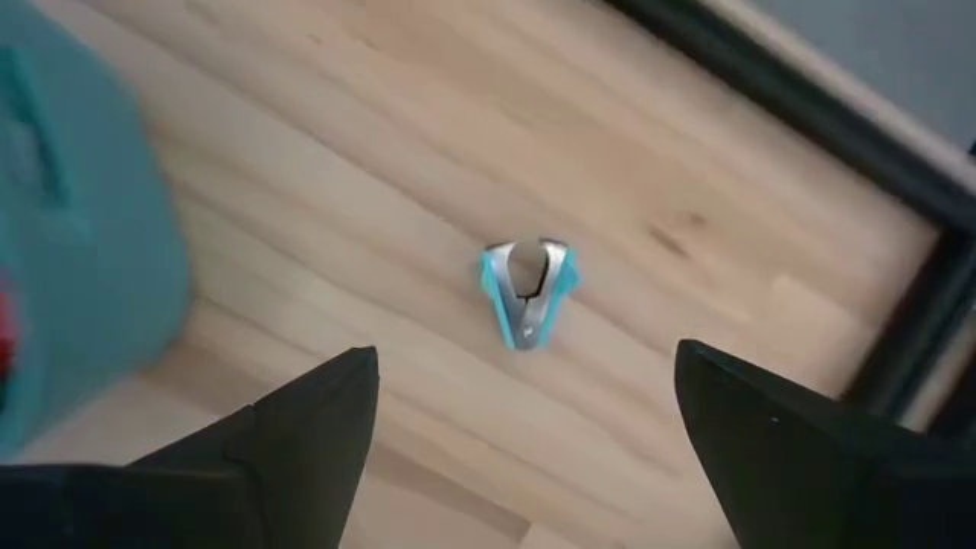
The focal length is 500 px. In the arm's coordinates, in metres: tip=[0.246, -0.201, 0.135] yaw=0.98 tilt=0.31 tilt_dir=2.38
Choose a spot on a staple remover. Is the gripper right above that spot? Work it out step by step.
Staple remover: pixel (534, 299)
Where the gripper would land: (489, 299)
Gap right in the picture ≈ 0.022 m
Gap up in the picture ≈ 0.000 m
Picture right, in the arm's axes = (cos(yaw), sin(yaw)) = (cos(0.98), sin(0.98)) = (0.557, 0.830)
Picture up, in the arm's axes = (-sin(yaw), cos(yaw)) = (-0.830, 0.557)
Move = gap right × picture right + gap up × picture up = 0.022 × (0.557, 0.830) + 0.000 × (-0.830, 0.557) = (0.012, 0.018) m
Target = tip + move = (0.246, -0.201) + (0.012, 0.018) = (0.258, -0.183) m
Length of the move = √(0.012² + 0.018²) = 0.022 m
Lined up (within 0.02 m)? 0.022 ≥ 0.02, so no
